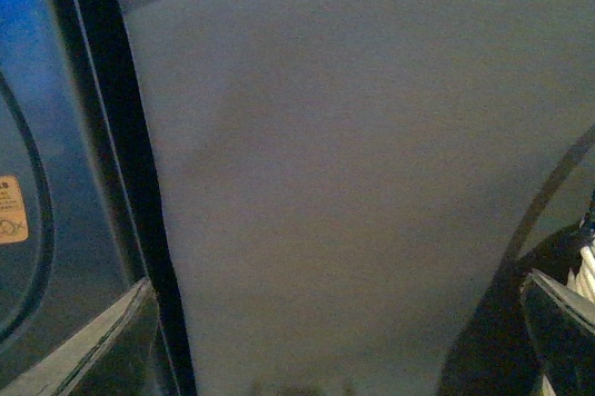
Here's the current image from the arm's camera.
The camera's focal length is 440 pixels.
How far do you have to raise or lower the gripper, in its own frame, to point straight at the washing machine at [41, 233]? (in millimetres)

145 mm down.

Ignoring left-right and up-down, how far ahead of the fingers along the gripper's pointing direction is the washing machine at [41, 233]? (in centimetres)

Approx. 21.7 cm.

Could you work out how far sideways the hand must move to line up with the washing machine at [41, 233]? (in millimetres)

215 mm left.

